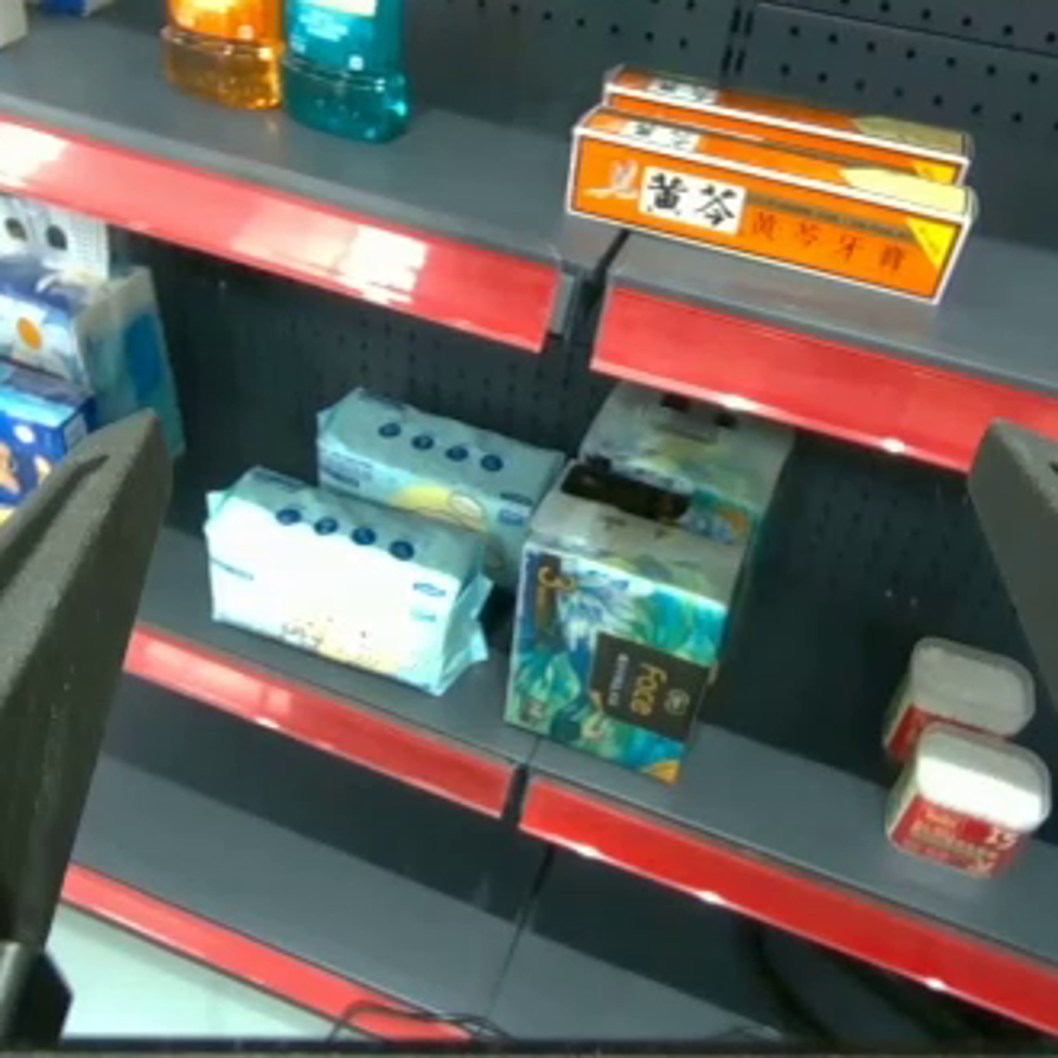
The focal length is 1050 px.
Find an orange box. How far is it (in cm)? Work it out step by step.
Position in the image: (854, 222)
Edge pixels: (575, 155), (959, 247)
Size in pixels = √((959 - 575)² + (247 - 155)²) = 395 px
Real size ≈ 18.3 cm
Distance from the camera = focal length · real size / size in pixels = 1050 · 18.3 / 395 = 48.6 cm
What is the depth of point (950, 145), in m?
0.525
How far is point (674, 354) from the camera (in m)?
0.479
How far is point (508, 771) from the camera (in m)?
0.736
